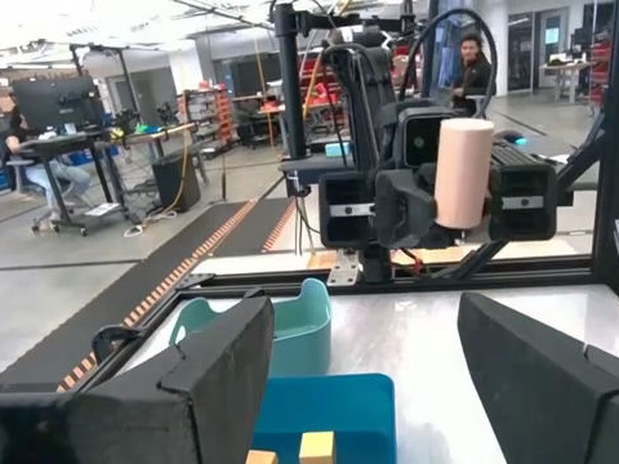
The distance separating the surface at (263, 325) and the white table seen at (440, 367) is roughly 1.6 feet.
Checking the surface at (263, 325) against the white table seen at (440, 367), the one with less depth is the surface at (263, 325).
The photo places the surface at (582, 93) at a depth of 16.0 feet.
